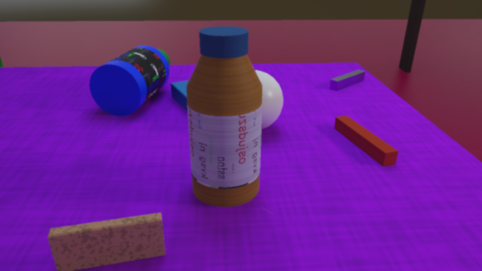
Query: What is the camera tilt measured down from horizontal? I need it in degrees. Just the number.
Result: 27
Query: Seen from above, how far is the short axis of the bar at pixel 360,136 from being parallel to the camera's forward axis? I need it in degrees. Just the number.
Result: 72
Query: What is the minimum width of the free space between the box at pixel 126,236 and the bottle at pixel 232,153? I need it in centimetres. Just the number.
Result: 5
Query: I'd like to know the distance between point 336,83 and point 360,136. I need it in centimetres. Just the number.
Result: 15
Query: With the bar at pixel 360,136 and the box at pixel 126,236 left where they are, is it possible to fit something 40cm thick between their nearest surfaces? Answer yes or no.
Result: no
